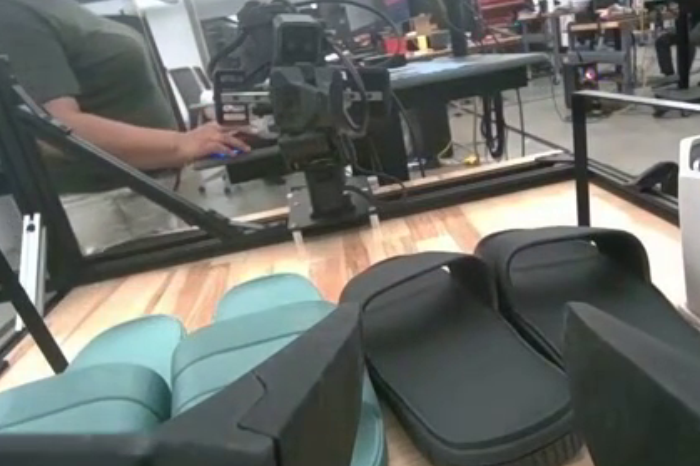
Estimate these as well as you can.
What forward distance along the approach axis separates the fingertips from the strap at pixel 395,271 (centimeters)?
21.7 centimeters
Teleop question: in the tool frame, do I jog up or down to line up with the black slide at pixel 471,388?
Down
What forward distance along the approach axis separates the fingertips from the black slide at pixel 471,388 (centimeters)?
11.2 centimeters
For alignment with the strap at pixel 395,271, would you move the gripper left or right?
Left
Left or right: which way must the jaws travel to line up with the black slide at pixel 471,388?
Right
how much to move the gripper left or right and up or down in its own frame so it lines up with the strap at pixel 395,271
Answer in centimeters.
2.1 centimeters to the left, 8.8 centimeters down
